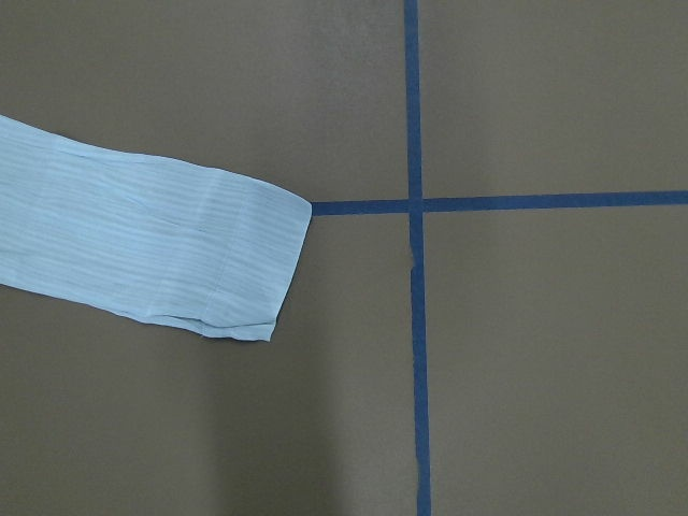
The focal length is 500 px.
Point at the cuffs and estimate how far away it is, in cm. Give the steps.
Position in the image: (256, 258)
Edges: (232, 336), (285, 192)
Apparent span = sqrt((285 - 232)^2 + (336 - 192)^2) = 153 px
Physical span: about 11.1 cm
Depth = focal length * physical span / apparent span = 500 * 11.1 / 153 = 36.3 cm
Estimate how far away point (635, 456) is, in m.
0.345
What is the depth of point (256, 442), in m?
0.358
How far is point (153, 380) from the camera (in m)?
0.364
